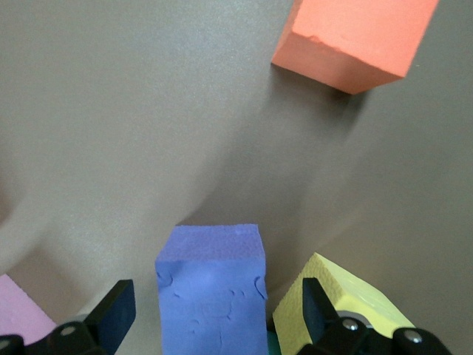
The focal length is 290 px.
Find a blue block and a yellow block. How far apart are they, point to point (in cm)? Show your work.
Blue block: at (211, 268), depth ≈ 15.1 cm
Yellow block: at (349, 292), depth ≈ 16.2 cm
Offset across the image ≈ 7.9 cm
Depth offset = 16.2 - 15.1 = 1.1 cm
Total distance = sqrt(offset across the image^2 + depth offset^2) = sqrt(7.9^2 + 1.1^2) = 8.0 cm
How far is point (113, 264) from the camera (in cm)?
21.0
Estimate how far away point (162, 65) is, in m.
0.192
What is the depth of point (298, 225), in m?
0.209
